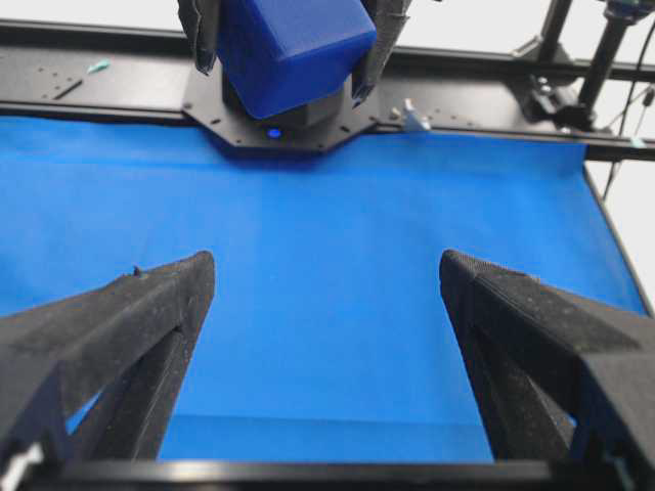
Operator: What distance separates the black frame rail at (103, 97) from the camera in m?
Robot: around 0.695 m
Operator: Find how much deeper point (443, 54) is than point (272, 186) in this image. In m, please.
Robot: around 0.181 m
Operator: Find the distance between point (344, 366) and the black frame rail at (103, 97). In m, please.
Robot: around 0.412 m
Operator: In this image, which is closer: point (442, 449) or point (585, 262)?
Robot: point (442, 449)
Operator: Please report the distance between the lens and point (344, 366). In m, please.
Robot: around 0.474 m
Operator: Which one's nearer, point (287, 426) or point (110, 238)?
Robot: point (287, 426)
